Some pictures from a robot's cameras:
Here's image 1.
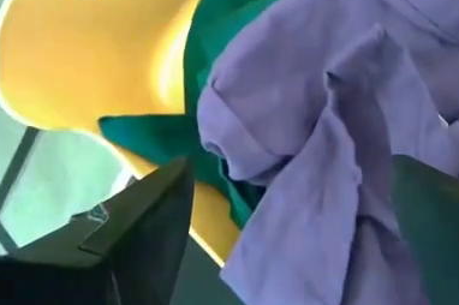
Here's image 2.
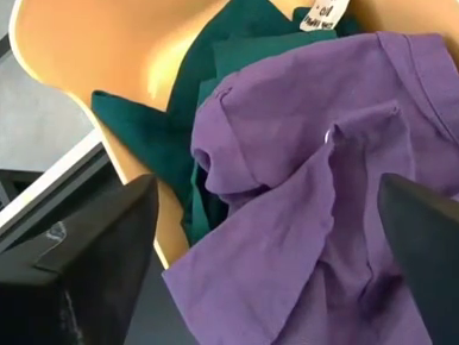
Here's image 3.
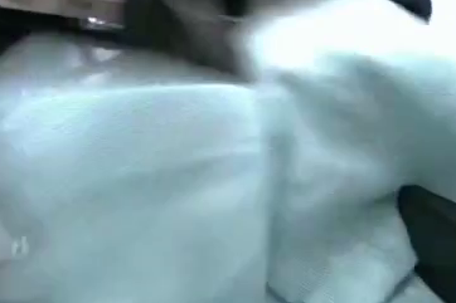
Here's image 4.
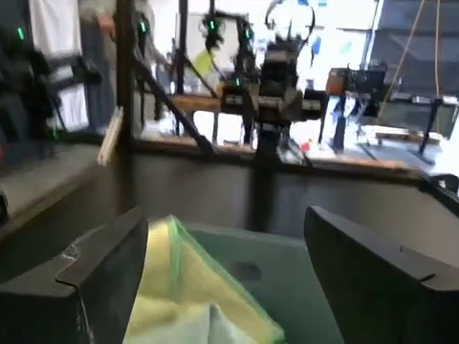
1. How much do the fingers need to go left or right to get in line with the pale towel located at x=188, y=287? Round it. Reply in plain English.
Relative to the jaws, the side-to-side position of the pale towel located at x=188, y=287 is 0.02 meters left.
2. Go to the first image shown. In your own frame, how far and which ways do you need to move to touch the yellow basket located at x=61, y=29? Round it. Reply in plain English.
Using the gripper's own axes, the move from the fingertips to the yellow basket located at x=61, y=29 is 0.13 meters left, 0.02 meters up and 0.12 meters forward.
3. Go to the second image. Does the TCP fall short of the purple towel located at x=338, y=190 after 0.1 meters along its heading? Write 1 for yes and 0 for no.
0
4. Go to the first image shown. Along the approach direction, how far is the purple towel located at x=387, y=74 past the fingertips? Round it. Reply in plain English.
For the fingertips to be even with the purple towel located at x=387, y=74, the arm must advance 0.05 meters.
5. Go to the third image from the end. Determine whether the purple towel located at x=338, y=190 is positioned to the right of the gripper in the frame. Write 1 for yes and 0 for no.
1
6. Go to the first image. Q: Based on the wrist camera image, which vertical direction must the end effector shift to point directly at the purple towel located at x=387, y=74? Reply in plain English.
For the jaws to point directly at the purple towel located at x=387, y=74, the camera frame direction is up.
